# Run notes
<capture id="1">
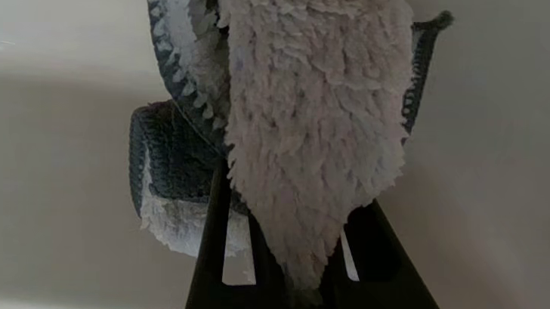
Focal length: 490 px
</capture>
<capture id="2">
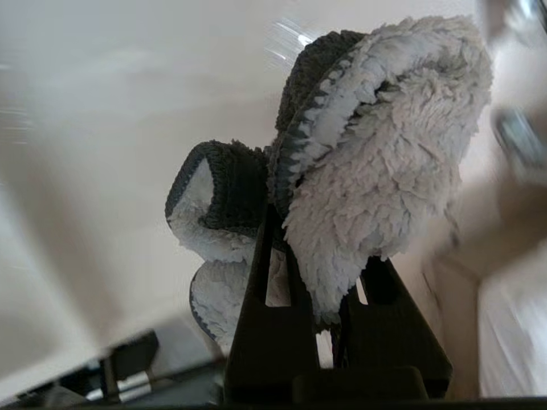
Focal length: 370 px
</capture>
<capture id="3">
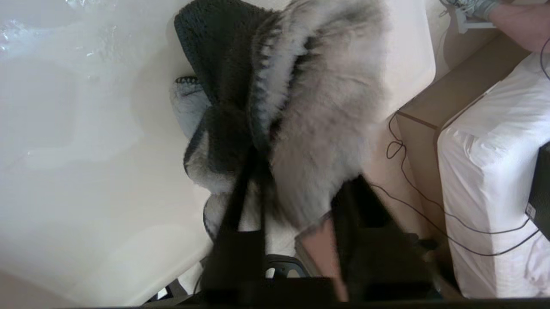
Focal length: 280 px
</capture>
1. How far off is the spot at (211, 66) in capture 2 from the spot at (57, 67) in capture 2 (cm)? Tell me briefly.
Around 9.9 centimetres, point to point.
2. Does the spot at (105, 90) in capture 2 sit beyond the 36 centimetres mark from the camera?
No.
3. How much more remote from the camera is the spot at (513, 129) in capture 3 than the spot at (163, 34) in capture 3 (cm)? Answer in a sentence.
The spot at (513, 129) in capture 3 sits 69.0 centimetres further back.
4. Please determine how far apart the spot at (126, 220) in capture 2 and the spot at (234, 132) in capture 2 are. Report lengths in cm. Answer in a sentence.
I get 10.5 centimetres.
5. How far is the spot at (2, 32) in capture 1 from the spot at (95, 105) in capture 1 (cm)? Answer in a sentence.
It comes to 6.2 centimetres.
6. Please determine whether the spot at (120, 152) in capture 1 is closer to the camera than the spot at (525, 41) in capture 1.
No.
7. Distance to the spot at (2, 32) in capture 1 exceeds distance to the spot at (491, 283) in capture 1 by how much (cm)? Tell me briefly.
Estimated 5.0 centimetres.
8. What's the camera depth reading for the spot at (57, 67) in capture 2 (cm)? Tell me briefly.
Roughly 24.0 centimetres.
